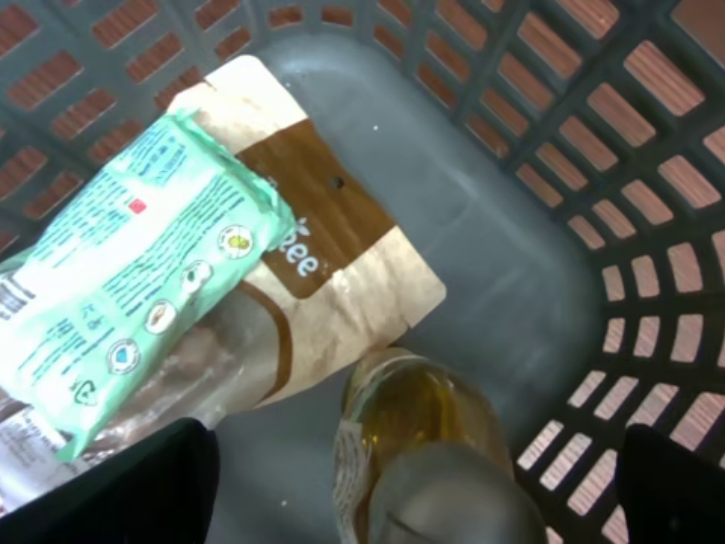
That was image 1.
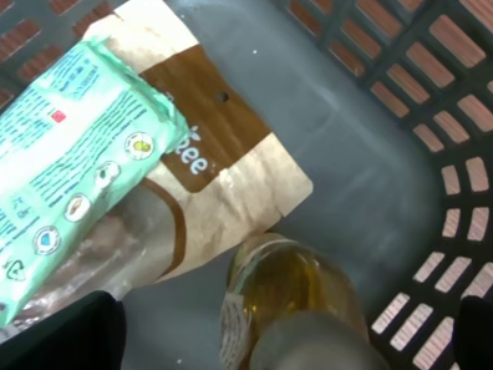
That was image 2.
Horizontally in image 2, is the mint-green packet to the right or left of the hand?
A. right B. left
B. left
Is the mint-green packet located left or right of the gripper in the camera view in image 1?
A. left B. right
A. left
